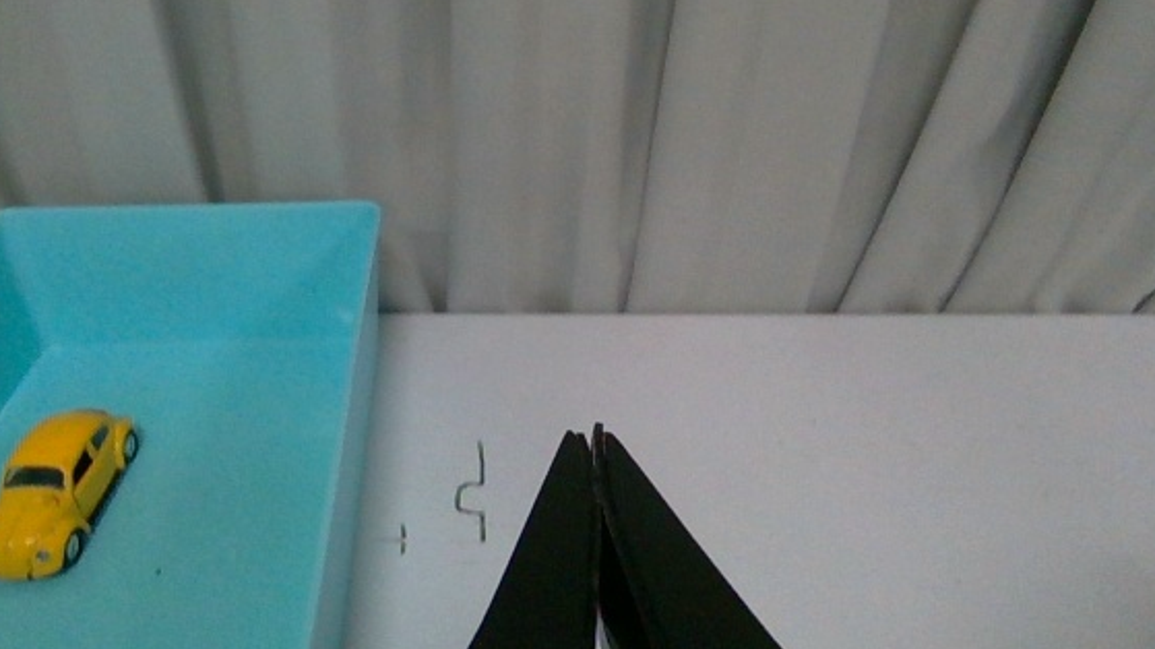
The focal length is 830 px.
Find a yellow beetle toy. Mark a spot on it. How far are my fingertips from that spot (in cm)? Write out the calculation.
Where the fingertips would meet: at (571, 438), depth ≈ 10.2 cm
Yellow beetle toy: at (52, 492), depth ≈ 39.7 cm
Forward = object depth − fingertip depth = 39.7 − 10.2 = 29.5 cm
Right of the fingertips ≈ -22.6 cm
Down from the fingertips ≈ 9.0 cm
Straight-line distance = √(forward² + right² + down²) = √(29.5² + (-22.6)² + 9.0²) = 38.2 cm
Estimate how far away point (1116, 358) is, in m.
0.56
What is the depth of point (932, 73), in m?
0.50
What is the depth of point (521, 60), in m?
0.48
